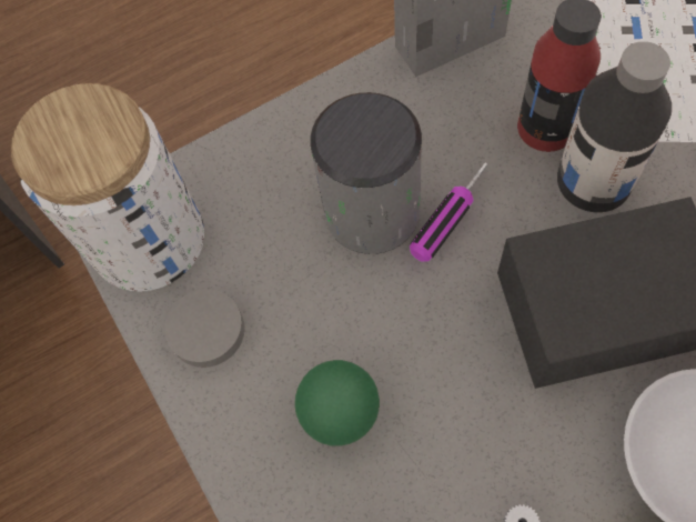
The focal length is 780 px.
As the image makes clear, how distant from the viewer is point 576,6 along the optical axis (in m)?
0.516

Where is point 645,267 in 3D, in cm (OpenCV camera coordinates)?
(19.8, 0.4, 51.1)

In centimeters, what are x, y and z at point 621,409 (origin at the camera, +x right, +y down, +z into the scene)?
(19.0, 10.3, 53.4)

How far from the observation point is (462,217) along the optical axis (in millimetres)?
591

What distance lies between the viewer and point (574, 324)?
19.62 inches

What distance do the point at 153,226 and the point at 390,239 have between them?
16.8cm

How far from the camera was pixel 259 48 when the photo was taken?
174.5 cm

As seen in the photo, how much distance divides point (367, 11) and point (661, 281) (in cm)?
139.8

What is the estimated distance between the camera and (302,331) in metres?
0.574

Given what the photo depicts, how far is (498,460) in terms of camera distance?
1.725 ft

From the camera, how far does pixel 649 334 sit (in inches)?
19.37

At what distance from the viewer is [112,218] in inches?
19.29

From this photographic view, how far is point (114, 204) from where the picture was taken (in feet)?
1.579

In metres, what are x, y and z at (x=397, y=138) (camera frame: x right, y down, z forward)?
(0.033, -0.080, 0.508)

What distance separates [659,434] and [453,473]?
0.143 meters

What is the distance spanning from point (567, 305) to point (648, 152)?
125mm

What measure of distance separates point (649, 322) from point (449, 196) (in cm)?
17.7
